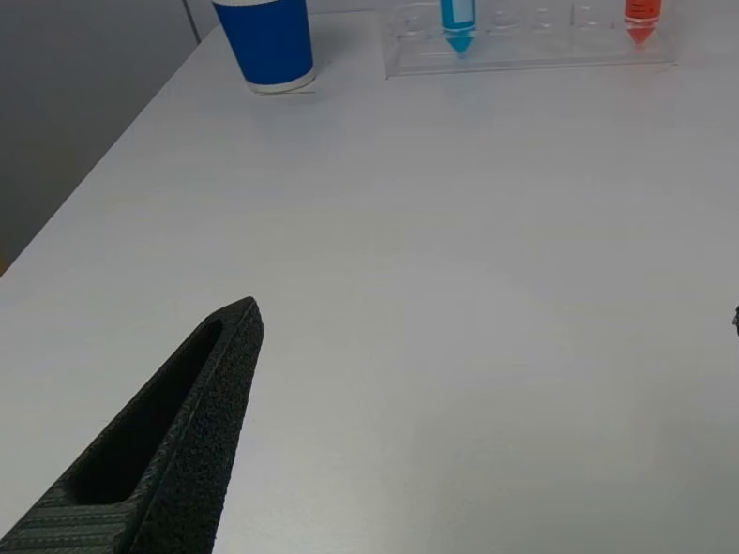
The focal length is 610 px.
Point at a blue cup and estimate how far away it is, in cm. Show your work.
Position in the image: (266, 28)
Opposite edges: (231, 47), (310, 38)
Size in pixels = √((310 - 231)² + (47 - 38)²) = 80 px
Real size ≈ 6.2 cm
Distance from the camera = focal length · real size / size in pixels = 610 · 6.2 / 80 = 47.3 cm
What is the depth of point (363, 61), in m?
0.54
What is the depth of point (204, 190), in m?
0.41
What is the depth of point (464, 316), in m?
0.31
